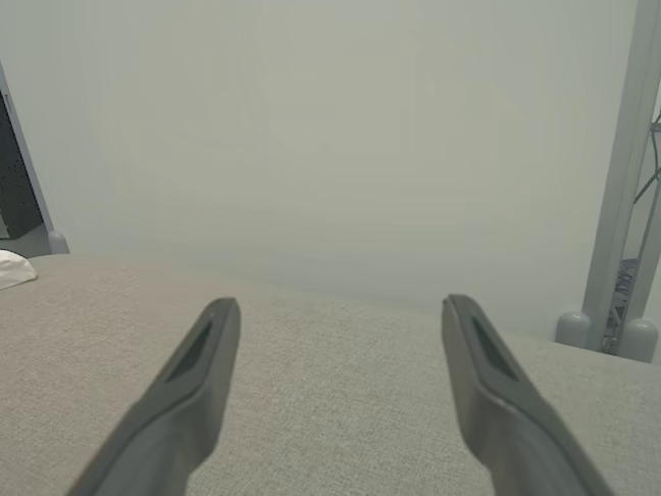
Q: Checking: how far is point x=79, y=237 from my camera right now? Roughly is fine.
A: 1007 mm from the camera.
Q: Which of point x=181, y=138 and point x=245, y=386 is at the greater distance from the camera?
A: Point x=181, y=138 sits farther back.
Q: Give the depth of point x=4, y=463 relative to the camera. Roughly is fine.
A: Approximately 285 mm.
